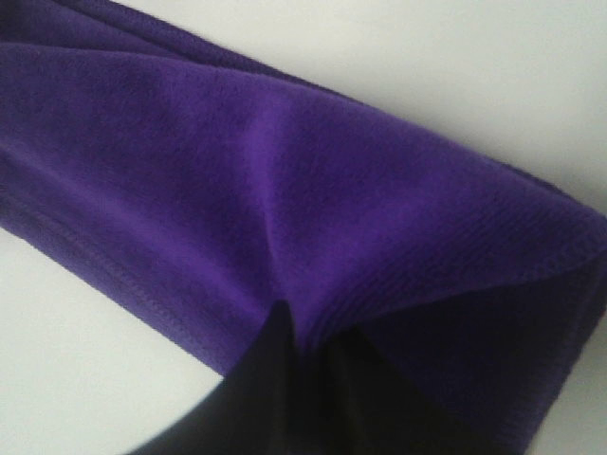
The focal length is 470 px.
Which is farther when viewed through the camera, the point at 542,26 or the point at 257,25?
the point at 257,25

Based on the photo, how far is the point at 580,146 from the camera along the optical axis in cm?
13.6

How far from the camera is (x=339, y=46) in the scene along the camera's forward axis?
0.16 metres

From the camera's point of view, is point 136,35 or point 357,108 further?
point 136,35

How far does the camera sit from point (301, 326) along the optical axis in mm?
99

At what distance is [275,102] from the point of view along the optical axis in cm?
14.8

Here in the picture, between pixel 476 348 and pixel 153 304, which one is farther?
pixel 153 304

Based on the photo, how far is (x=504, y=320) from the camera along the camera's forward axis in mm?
131

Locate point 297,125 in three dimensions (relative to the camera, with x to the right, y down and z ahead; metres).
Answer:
(-0.002, -0.025, 0.139)

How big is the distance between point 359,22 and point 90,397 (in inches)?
7.28

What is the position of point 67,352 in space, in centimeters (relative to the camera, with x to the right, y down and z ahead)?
(-10.3, 6.1, 20.9)

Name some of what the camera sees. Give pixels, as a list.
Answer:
- cloth [285, 190]

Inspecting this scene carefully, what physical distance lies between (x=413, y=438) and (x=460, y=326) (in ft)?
0.24

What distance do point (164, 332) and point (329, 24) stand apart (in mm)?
130

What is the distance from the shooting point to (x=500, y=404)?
130 mm

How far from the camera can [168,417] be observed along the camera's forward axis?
189 mm

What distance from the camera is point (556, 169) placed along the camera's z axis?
0.14 meters

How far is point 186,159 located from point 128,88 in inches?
1.43
